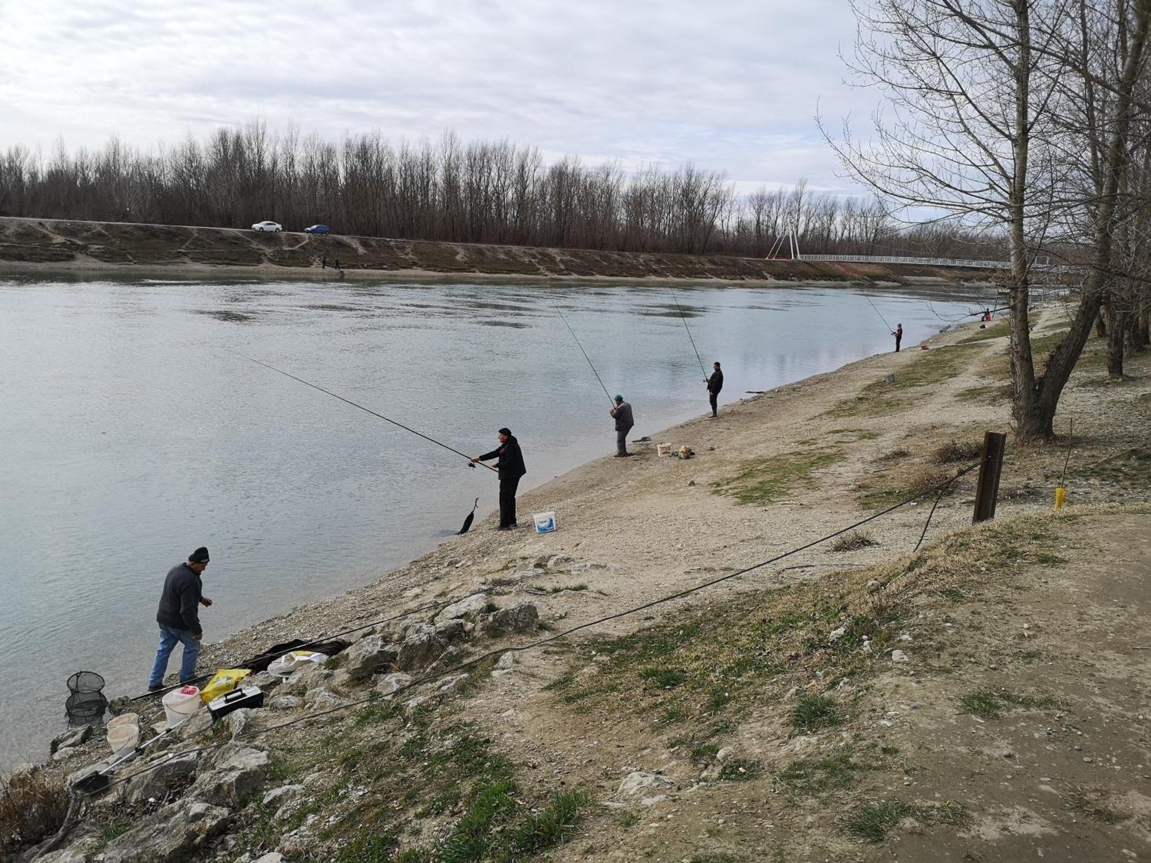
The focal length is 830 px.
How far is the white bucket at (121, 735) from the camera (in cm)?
744.5
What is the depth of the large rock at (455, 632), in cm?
796.1
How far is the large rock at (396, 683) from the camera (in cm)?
732.8
